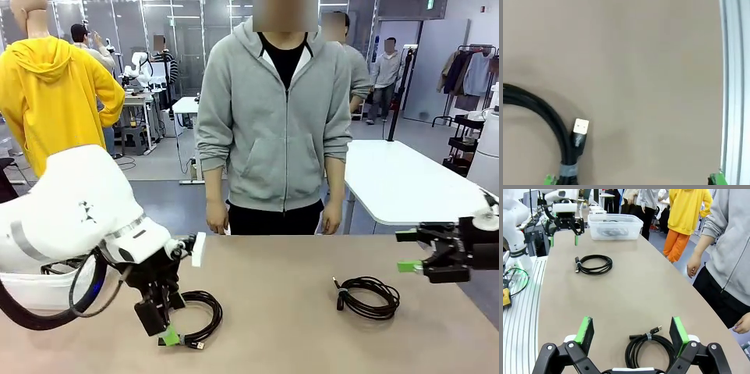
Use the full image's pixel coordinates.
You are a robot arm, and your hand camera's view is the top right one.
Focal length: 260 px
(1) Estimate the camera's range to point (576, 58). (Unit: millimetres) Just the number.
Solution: 250
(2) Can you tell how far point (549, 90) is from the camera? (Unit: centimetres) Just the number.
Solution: 25
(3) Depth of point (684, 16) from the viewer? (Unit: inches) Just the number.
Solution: 10
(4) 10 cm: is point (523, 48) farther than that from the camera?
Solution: Yep.
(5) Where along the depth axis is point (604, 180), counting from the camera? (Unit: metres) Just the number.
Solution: 0.24
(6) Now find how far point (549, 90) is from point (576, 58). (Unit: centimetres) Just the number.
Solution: 4
